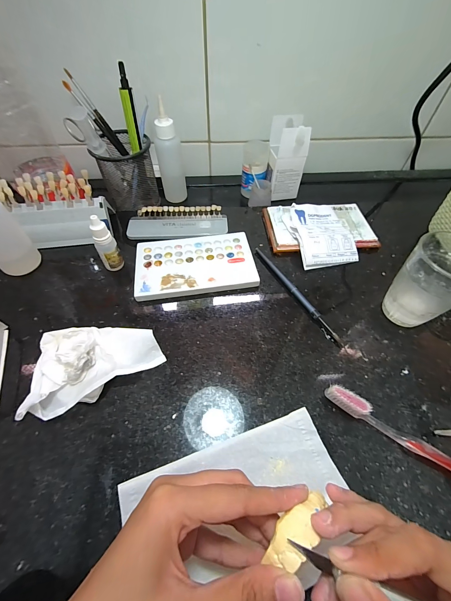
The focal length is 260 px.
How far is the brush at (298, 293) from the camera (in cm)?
32.1
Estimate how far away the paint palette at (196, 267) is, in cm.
34.2
